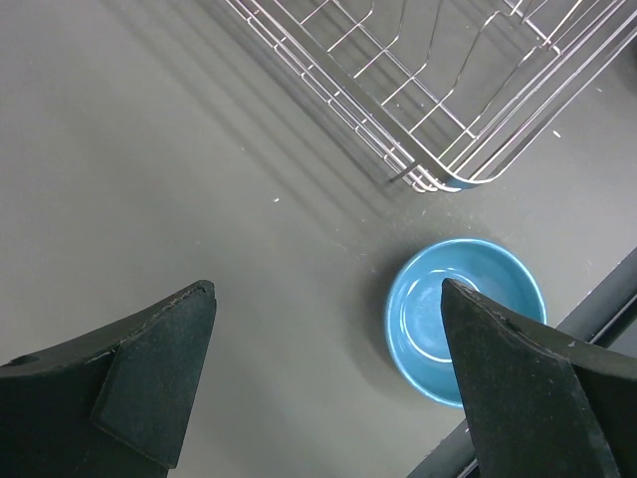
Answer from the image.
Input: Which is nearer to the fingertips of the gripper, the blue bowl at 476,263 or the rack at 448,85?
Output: The blue bowl is closer.
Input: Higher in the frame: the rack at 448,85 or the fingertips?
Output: The rack at 448,85 is higher in the frame.
